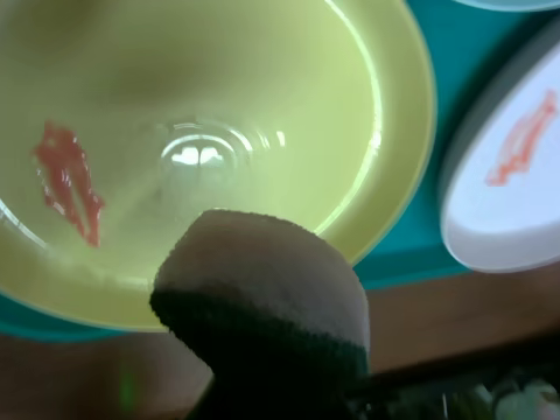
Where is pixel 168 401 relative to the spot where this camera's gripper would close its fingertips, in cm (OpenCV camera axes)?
(-9.2, 13.0, 22.4)

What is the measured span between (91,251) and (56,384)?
0.489 ft

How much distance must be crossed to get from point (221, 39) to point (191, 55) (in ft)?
0.037

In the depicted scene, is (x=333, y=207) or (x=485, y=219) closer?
(x=333, y=207)

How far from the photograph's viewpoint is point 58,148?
13.6cm

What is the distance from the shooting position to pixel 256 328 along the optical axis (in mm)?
65

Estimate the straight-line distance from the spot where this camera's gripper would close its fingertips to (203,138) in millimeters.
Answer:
87

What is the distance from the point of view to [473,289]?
315 mm

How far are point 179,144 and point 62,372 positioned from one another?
0.655 ft

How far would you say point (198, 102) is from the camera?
13.8 centimetres

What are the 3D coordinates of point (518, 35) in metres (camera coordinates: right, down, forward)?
(0.097, -0.071, 0.155)

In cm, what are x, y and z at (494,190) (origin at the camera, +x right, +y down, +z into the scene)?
(12.3, -1.1, 22.0)

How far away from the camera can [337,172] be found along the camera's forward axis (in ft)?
0.585

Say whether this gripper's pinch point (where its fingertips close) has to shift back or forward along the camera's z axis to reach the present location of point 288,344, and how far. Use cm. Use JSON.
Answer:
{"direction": "back", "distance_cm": 2.9}

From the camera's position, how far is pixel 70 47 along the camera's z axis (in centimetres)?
11.4

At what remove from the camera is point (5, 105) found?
11.9 cm

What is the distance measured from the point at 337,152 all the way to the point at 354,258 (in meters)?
0.060

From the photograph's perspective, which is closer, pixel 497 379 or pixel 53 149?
pixel 53 149

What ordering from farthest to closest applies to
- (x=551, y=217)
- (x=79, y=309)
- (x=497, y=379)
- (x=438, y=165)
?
(x=497, y=379) > (x=551, y=217) > (x=438, y=165) > (x=79, y=309)

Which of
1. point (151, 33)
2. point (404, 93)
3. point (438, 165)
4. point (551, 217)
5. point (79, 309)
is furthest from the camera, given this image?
point (551, 217)

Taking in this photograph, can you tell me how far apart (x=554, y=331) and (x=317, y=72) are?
0.469 m

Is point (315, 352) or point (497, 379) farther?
point (497, 379)

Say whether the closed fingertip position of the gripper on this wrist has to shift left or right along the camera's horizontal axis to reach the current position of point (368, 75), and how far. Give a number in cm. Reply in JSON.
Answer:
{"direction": "right", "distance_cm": 3.7}

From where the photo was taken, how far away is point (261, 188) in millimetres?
174

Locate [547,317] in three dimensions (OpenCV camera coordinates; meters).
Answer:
(0.283, 0.114, 0.404)

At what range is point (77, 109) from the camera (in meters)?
0.128

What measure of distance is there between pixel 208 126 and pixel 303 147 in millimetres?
42
